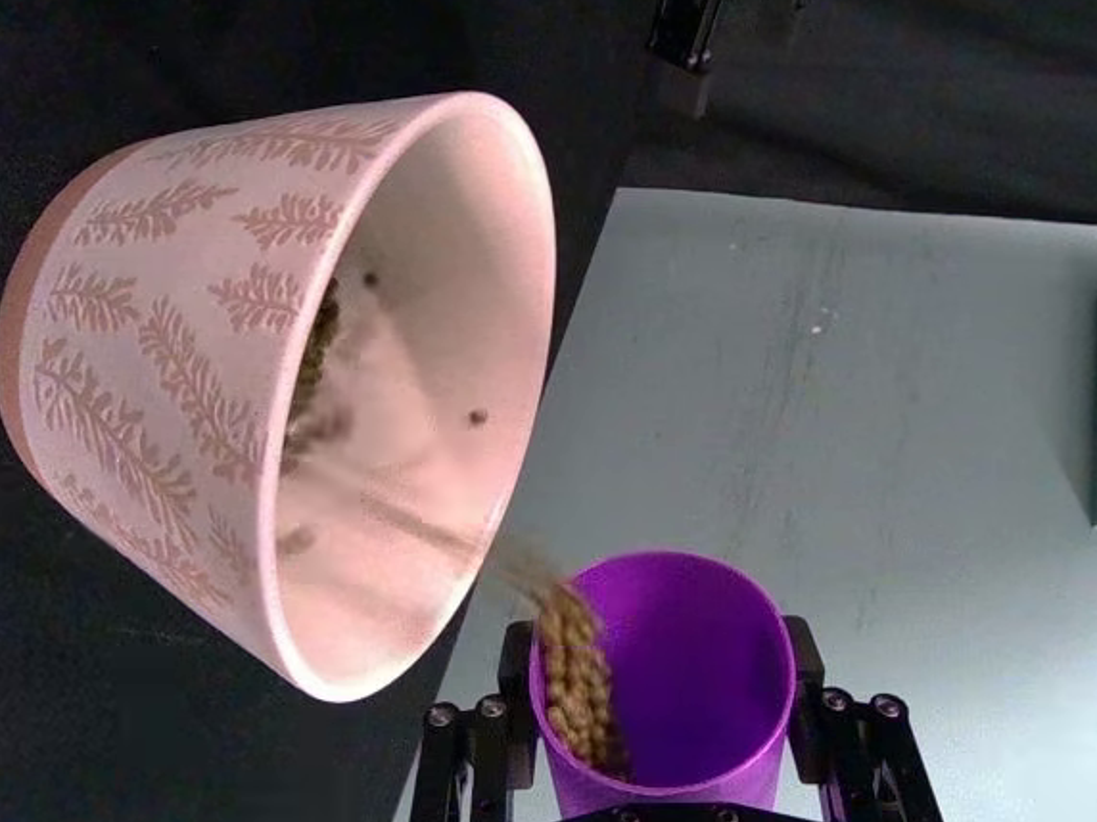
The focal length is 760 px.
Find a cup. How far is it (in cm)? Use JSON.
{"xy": [165, 292], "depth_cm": 12.6}
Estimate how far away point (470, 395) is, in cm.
23.5
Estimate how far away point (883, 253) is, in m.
0.857
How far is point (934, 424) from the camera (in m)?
0.770
